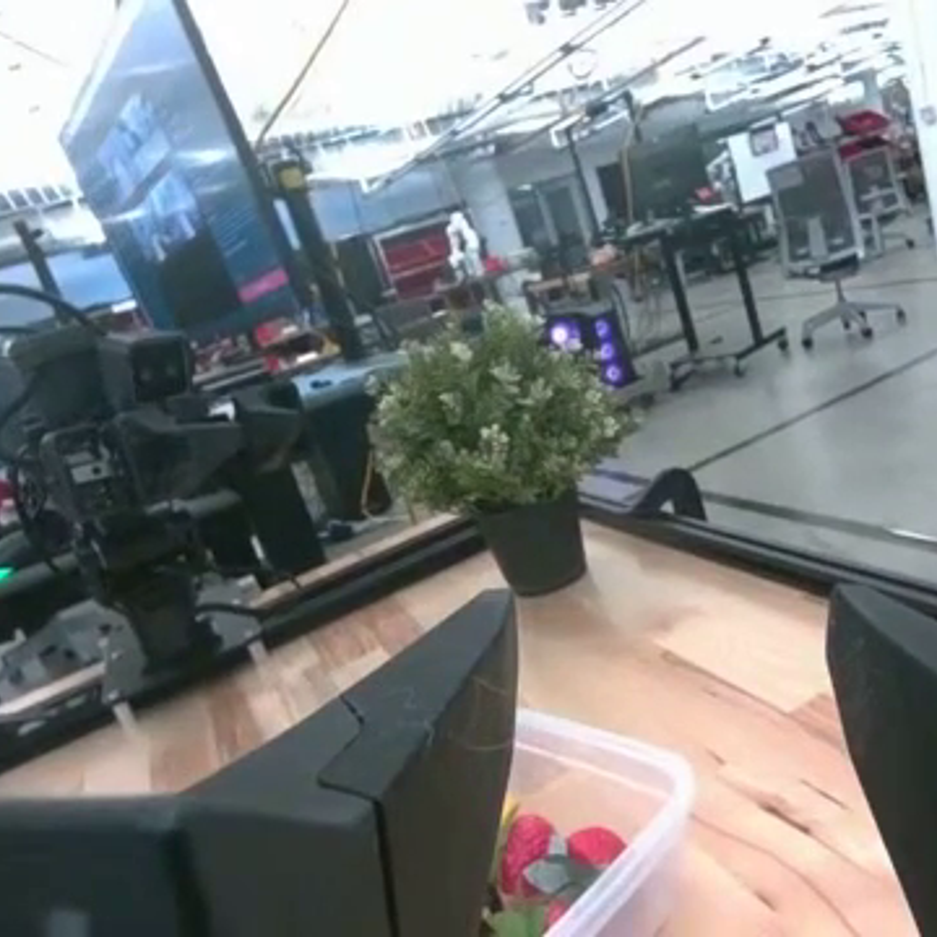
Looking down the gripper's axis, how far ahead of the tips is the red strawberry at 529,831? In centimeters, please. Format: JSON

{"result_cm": 18.0}

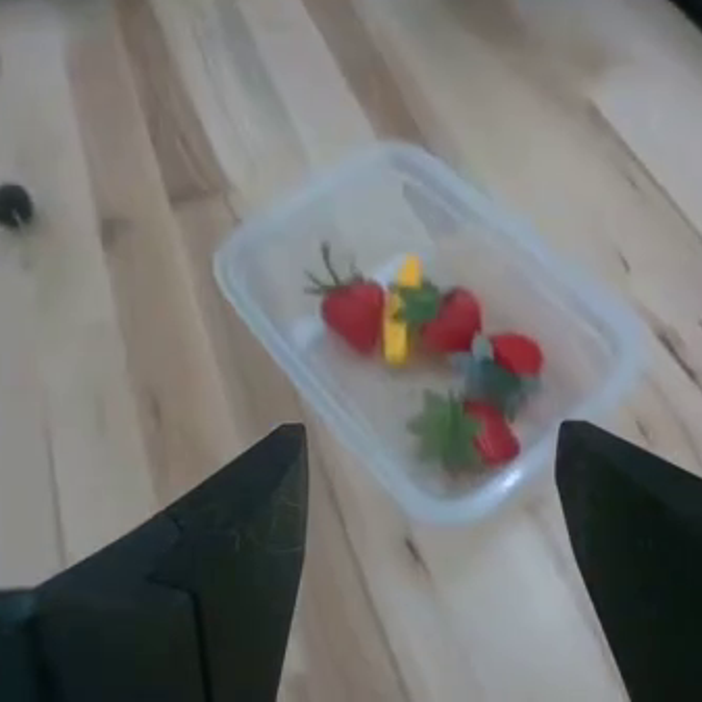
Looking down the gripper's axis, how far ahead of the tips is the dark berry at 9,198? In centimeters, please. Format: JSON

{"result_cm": 30.1}

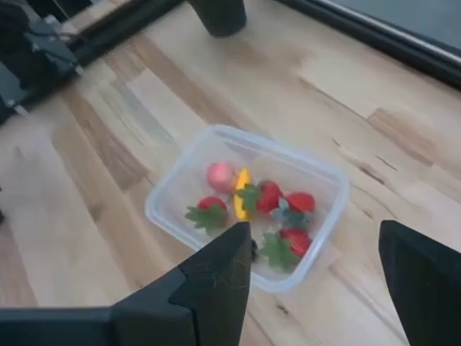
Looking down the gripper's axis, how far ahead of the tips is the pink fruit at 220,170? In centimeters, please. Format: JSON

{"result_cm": 24.8}

